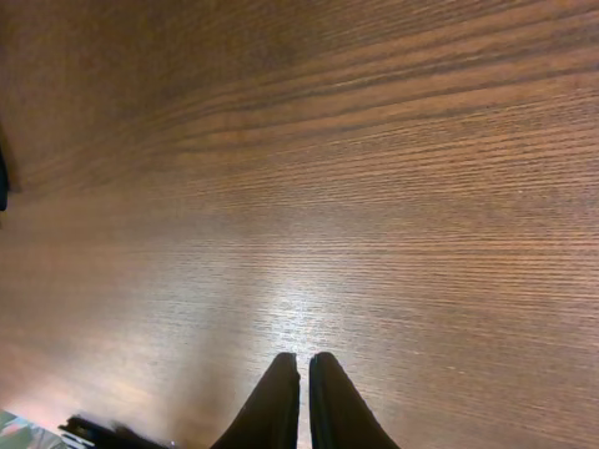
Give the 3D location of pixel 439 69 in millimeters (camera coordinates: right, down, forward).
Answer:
(62, -69, 178)

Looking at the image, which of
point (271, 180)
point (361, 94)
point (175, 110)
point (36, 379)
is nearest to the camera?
point (361, 94)

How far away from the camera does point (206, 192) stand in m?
0.280

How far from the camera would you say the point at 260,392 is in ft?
0.233

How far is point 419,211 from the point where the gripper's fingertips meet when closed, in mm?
132

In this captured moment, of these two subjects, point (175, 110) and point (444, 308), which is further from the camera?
point (175, 110)

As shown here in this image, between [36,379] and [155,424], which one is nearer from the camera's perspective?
[155,424]

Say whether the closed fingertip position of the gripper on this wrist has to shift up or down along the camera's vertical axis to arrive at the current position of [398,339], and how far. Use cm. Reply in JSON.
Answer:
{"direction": "down", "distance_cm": 3.4}

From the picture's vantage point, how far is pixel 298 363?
0.291m

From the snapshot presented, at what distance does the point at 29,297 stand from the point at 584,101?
58.5cm

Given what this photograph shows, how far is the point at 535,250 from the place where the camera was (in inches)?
7.19

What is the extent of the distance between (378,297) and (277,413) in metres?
0.179

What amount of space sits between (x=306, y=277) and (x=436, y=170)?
0.354 ft

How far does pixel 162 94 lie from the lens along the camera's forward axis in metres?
0.269

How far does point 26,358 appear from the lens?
1.933ft

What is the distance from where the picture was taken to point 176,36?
0.247 m

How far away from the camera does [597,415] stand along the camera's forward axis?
0.637 feet

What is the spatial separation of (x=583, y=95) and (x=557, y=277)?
0.079 metres

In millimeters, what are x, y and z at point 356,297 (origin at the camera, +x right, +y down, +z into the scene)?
(34, 44, 244)

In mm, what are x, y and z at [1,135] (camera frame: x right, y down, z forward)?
(-296, -89, 401)

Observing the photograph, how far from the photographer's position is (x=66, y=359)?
513 mm

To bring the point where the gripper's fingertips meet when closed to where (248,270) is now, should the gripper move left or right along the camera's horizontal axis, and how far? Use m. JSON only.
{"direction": "left", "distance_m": 0.036}

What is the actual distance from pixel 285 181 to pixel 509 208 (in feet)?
0.398

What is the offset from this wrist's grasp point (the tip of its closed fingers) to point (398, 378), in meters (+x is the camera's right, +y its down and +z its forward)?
(0.060, 0.061, 0.154)

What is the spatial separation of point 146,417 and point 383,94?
17.11 inches

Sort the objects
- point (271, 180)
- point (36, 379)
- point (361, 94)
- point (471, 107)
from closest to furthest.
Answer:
point (471, 107)
point (361, 94)
point (271, 180)
point (36, 379)

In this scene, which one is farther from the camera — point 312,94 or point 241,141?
point 241,141
